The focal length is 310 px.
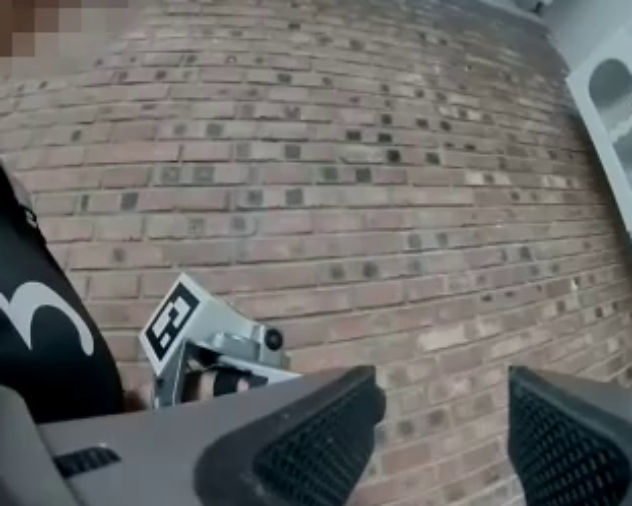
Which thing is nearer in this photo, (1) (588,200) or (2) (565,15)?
(1) (588,200)

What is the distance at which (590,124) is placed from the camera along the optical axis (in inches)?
28.31

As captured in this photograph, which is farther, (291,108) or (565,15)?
(565,15)

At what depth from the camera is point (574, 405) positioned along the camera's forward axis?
0.189 ft

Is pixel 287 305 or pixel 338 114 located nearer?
pixel 287 305

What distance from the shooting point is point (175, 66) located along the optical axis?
79.3 centimetres

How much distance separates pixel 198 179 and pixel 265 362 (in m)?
0.564

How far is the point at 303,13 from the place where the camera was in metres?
0.894

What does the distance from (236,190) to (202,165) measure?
104 millimetres

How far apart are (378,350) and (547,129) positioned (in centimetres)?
101.9

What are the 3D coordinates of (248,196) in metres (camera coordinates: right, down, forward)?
(-0.152, -0.124, 0.711)

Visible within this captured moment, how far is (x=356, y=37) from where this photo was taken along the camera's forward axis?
2.900 feet

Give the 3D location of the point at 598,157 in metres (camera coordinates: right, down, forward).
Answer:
(1.141, -0.392, 0.869)

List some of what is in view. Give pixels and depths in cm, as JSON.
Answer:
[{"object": "brick wall", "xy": [446, 417], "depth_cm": 60.7}]

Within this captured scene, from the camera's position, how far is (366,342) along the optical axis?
0.645 m

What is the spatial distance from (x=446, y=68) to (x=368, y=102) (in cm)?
37.3

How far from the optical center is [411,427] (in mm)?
602

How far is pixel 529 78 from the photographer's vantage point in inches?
37.24
